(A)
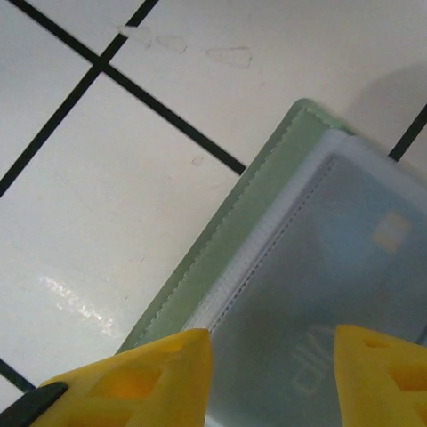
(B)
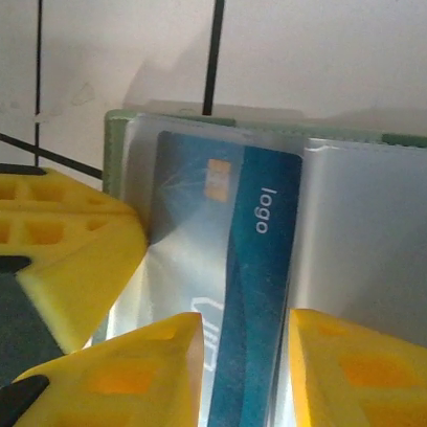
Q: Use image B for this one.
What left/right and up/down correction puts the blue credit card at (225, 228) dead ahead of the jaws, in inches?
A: left by 0.2 inches / up by 0.4 inches
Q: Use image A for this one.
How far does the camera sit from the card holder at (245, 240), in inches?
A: 4.2 inches
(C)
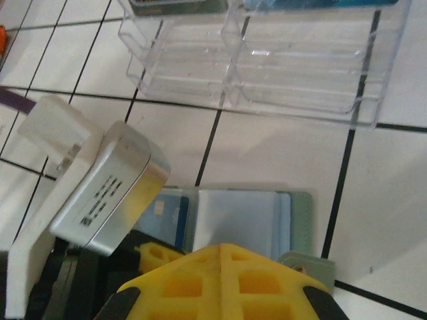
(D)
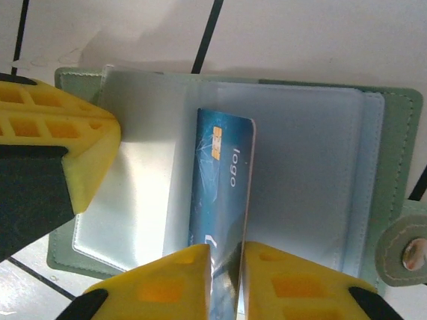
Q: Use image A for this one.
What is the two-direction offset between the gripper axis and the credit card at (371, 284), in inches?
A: right by 1.1 inches / up by 0.4 inches
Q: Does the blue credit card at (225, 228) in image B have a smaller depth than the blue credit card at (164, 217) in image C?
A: yep
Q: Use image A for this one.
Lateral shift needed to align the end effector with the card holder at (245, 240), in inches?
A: left by 0.3 inches
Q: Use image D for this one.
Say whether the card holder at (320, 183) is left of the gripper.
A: nope
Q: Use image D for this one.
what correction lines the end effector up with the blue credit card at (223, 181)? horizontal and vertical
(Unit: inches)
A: left by 0.0 inches / up by 0.7 inches
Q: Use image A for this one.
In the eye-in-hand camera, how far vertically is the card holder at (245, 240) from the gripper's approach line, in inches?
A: up by 0.7 inches
